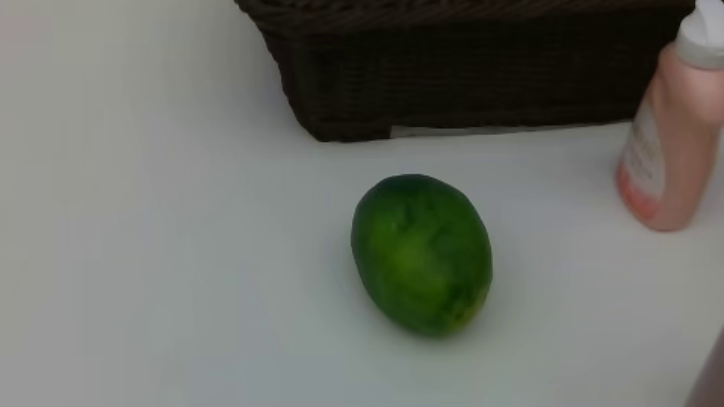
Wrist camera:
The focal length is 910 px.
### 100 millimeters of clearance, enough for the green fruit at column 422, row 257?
Yes.

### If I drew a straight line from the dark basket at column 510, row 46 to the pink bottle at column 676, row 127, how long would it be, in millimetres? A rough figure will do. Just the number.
96

